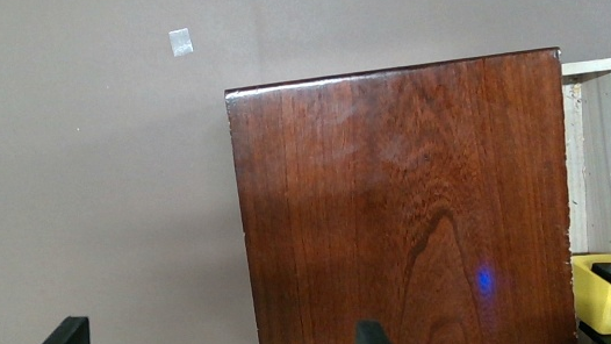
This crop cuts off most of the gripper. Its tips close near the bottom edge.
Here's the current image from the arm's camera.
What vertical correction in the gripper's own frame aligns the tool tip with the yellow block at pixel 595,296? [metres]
0.077 m down
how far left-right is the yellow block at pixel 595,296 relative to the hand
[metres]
0.309 m right
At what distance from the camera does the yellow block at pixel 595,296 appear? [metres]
Roughly 0.388 m
